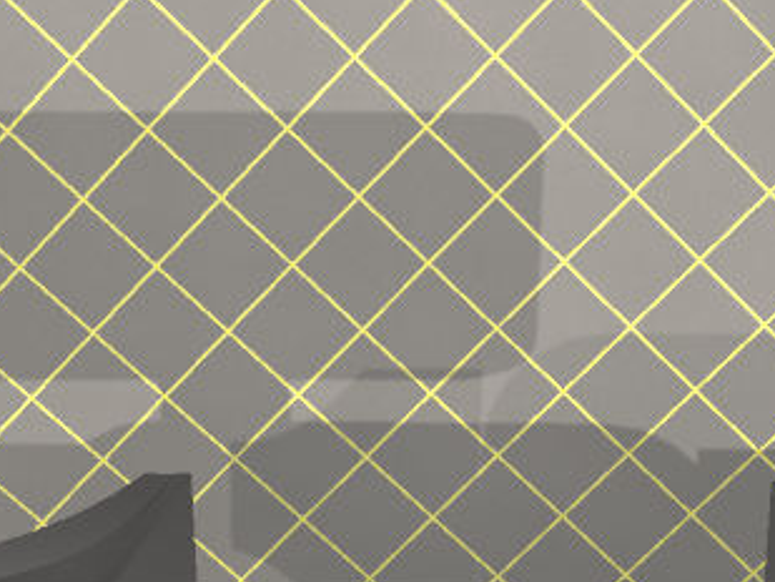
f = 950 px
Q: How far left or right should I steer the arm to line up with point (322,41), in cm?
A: left: 2.1
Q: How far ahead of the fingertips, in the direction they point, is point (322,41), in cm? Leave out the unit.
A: 1.4
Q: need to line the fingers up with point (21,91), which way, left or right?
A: left
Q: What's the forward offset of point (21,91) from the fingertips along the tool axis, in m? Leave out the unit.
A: 0.012
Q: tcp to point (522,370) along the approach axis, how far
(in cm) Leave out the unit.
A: 1.3
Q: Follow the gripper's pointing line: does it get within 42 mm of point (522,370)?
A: yes
